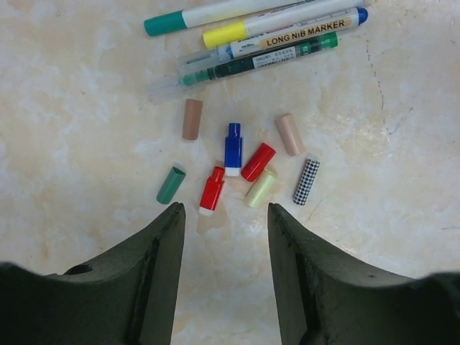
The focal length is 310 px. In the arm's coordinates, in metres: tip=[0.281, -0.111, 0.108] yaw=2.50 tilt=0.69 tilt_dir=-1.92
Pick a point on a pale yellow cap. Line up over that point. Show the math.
Pale yellow cap: at (261, 188)
Spot straight below the gripper: (253, 172)
Offset right in the image: about 0.007 m
Offset up in the image: about -0.011 m
Image right, in the arm's axes = (cos(yaw), sin(yaw)) = (cos(2.50), sin(2.50)) = (-0.801, 0.598)
Image up, in the arm's axes = (-sin(yaw), cos(yaw)) = (-0.598, -0.801)
Move = offset right * image right + offset up * image up = 0.007 * (-0.801, 0.598) + (-0.011) * (-0.598, -0.801) = (0.001, 0.013) m
New position = tip + move = (0.281, -0.111) + (0.001, 0.013) = (0.282, -0.098) m
Distance to move = sqrt(0.001^2 + 0.013^2) = 0.013 m
Lined up to begin with (within 0.02 m)? 0.013 < 0.02, so yes
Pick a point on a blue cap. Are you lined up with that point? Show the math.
Blue cap: at (232, 149)
Spot straight below the gripper: (253, 172)
Offset right in the image: about -0.016 m
Offset up in the image: about 0.018 m
Image right, in the arm's axes = (cos(yaw), sin(yaw)) = (cos(2.50), sin(2.50)) = (-0.801, 0.598)
Image up, in the arm's axes = (-sin(yaw), cos(yaw)) = (-0.598, -0.801)
Move = offset right * image right + offset up * image up = -0.016 * (-0.801, 0.598) + 0.018 * (-0.598, -0.801) = (0.002, -0.024) m
New position = tip + move = (0.281, -0.111) + (0.002, -0.024) = (0.283, -0.135) m
Distance to move = sqrt(0.002^2 + (-0.024)^2) = 0.024 m
Lined up (within 0.02 m)? 0.024 >= 0.02, so no
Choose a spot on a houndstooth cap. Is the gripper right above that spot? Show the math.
Houndstooth cap: at (305, 182)
Spot straight below the gripper: (253, 172)
Offset right in the image: about 0.040 m
Offset up in the image: about -0.006 m
Image right, in the arm's axes = (cos(yaw), sin(yaw)) = (cos(2.50), sin(2.50)) = (-0.801, 0.598)
Image up, in the arm's axes = (-sin(yaw), cos(yaw)) = (-0.598, -0.801)
Move = offset right * image right + offset up * image up = 0.040 * (-0.801, 0.598) + (-0.006) * (-0.598, -0.801) = (-0.028, 0.029) m
New position = tip + move = (0.281, -0.111) + (-0.028, 0.029) = (0.253, -0.082) m
Distance to move = sqrt((-0.028)^2 + 0.029^2) = 0.040 m
Lined up (within 0.02 m)? 0.040 >= 0.02, so no
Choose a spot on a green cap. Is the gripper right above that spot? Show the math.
Green cap: at (170, 185)
Spot straight below the gripper: (253, 172)
Offset right in the image: about -0.065 m
Offset up in the image: about -0.013 m
Image right, in the arm's axes = (cos(yaw), sin(yaw)) = (cos(2.50), sin(2.50)) = (-0.801, 0.598)
Image up, in the arm's axes = (-sin(yaw), cos(yaw)) = (-0.598, -0.801)
Move = offset right * image right + offset up * image up = -0.065 * (-0.801, 0.598) + (-0.013) * (-0.598, -0.801) = (0.060, -0.028) m
New position = tip + move = (0.281, -0.111) + (0.060, -0.028) = (0.341, -0.139) m
Distance to move = sqrt(0.060^2 + (-0.028)^2) = 0.066 m
Lined up (within 0.02 m)? 0.066 >= 0.02, so no
